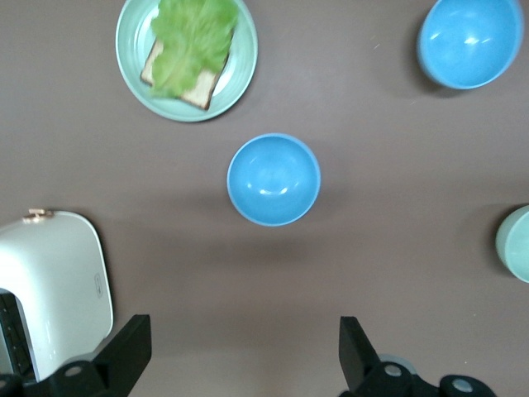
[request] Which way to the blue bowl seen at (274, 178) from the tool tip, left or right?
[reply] right
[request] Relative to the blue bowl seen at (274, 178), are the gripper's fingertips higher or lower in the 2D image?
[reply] lower
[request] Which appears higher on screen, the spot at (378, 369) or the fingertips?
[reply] the fingertips
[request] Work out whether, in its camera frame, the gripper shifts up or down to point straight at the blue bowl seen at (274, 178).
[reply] up
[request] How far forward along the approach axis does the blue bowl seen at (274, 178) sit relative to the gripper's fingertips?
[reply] roughly 35.2 cm
